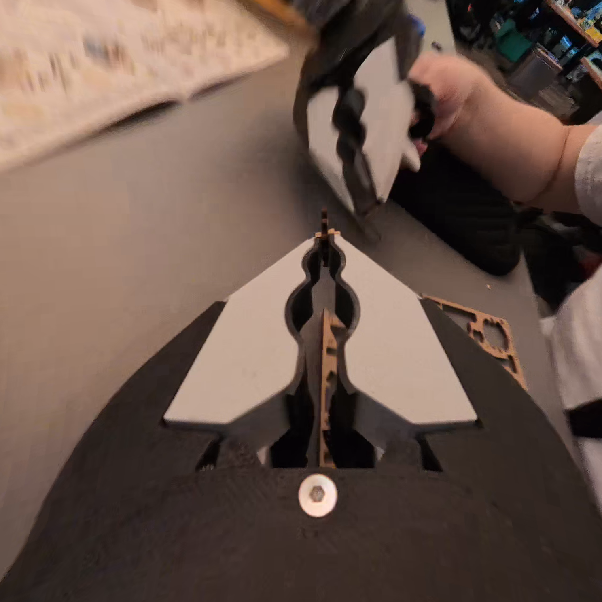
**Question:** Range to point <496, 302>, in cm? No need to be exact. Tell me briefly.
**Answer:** The image puts point <496, 302> at a depth of 28 centimeters.

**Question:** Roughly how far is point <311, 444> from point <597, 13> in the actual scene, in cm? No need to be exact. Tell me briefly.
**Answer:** Between point <311, 444> and point <597, 13>, the distance is 632 centimeters.

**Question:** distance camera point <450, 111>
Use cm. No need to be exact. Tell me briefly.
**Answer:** In camera coordinates, point <450, 111> has a depth of 25 centimeters.

